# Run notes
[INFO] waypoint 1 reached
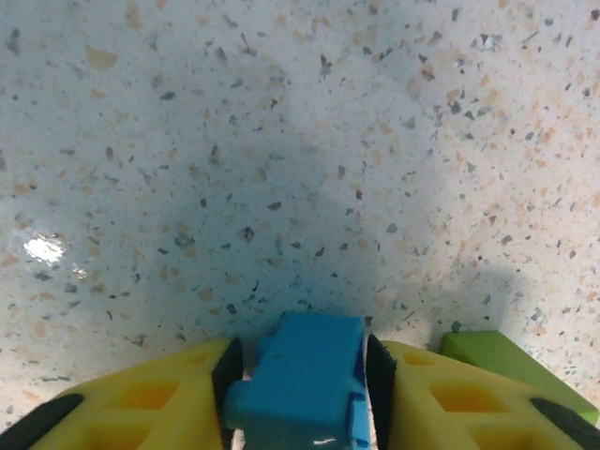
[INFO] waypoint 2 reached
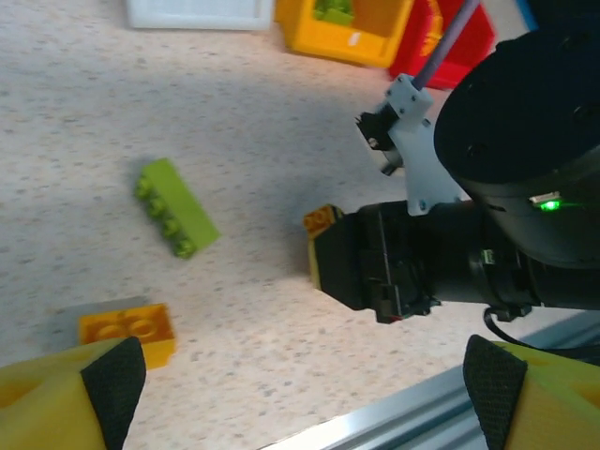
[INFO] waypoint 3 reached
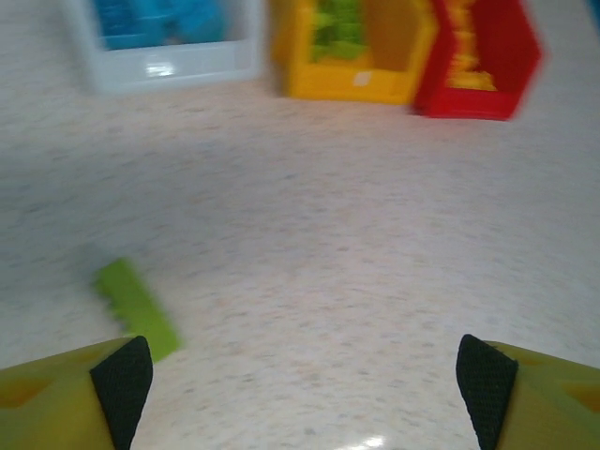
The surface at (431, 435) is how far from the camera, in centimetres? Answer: 28.8 centimeters
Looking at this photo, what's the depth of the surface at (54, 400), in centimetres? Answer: 6.0 centimeters
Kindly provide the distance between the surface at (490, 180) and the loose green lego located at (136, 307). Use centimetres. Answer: 36.3 centimeters
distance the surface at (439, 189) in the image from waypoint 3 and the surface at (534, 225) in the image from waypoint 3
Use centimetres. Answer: 13.0 centimeters
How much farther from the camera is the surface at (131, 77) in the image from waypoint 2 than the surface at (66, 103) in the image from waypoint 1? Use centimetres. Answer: 20.6 centimeters
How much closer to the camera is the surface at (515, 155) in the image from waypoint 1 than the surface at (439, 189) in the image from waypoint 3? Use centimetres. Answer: 26.9 centimeters
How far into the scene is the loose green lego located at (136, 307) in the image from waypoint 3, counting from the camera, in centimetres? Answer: 20.9 centimeters
